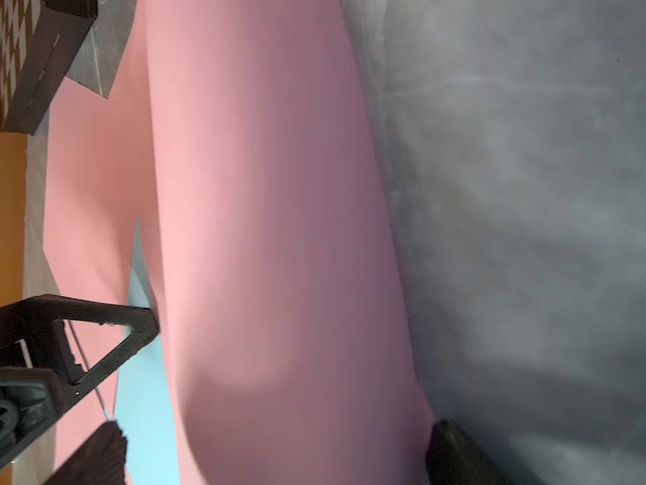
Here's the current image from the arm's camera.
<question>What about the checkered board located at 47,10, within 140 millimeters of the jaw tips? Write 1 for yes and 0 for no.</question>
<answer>0</answer>
